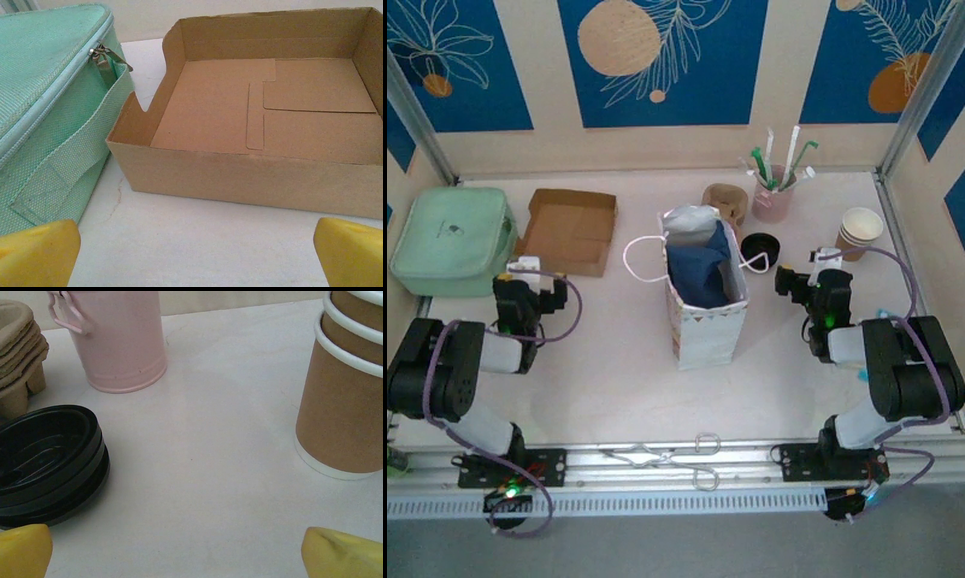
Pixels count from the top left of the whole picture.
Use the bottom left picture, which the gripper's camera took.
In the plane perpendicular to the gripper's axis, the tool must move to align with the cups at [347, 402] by 3.5 inches to the right and 1.3 inches up.
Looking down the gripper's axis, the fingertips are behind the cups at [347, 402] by 2.4 inches.
